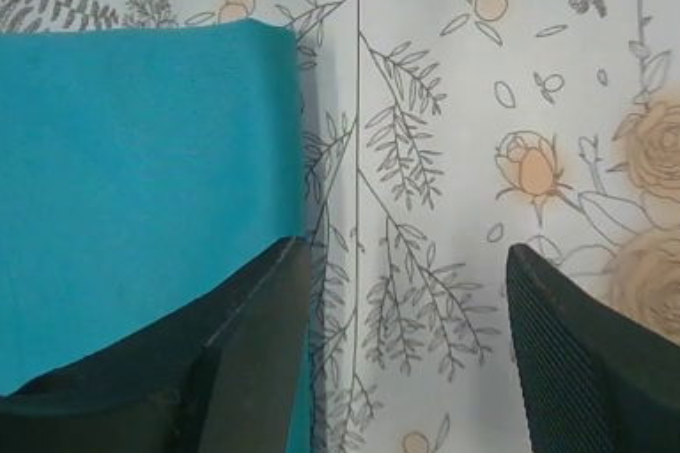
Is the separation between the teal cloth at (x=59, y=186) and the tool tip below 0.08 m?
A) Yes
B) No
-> B
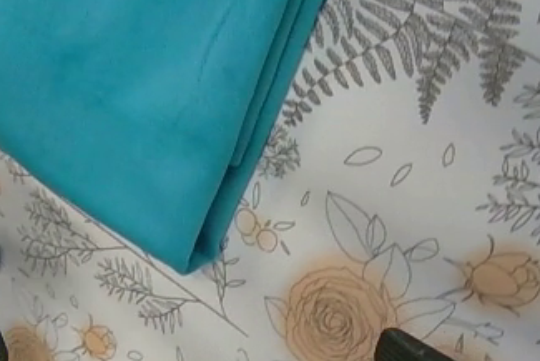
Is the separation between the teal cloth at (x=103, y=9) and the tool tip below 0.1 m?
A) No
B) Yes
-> A
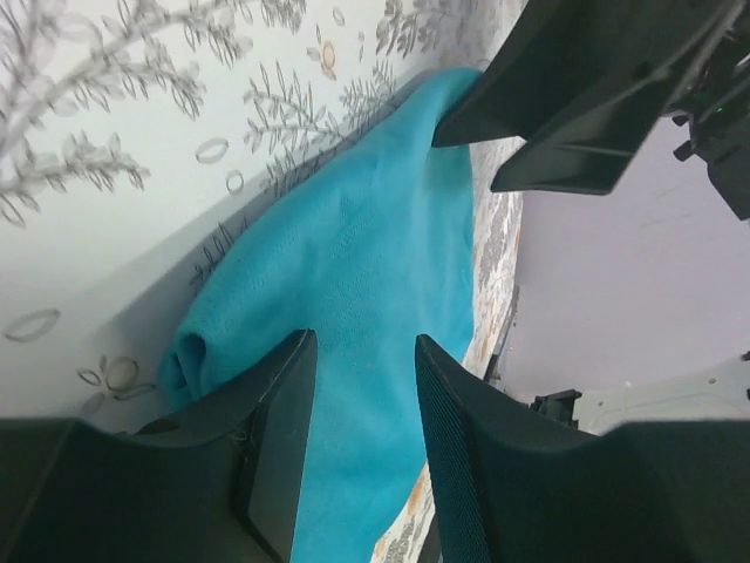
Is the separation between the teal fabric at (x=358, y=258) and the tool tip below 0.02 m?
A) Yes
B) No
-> B
